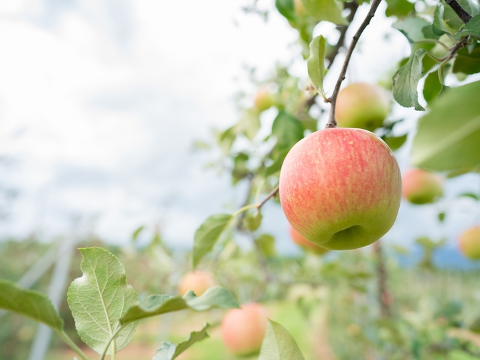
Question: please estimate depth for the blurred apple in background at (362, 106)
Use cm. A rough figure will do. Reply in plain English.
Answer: The range from the camera to the blurred apple in background at (362, 106) is 55 cm.

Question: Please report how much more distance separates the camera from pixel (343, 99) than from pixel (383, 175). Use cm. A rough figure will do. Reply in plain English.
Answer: With pixel (383, 175) set to zero depth, pixel (343, 99) sits at 20 cm.

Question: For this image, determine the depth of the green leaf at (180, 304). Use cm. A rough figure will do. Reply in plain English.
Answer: Relative to the camera, the green leaf at (180, 304) sits at a depth of 28 cm.

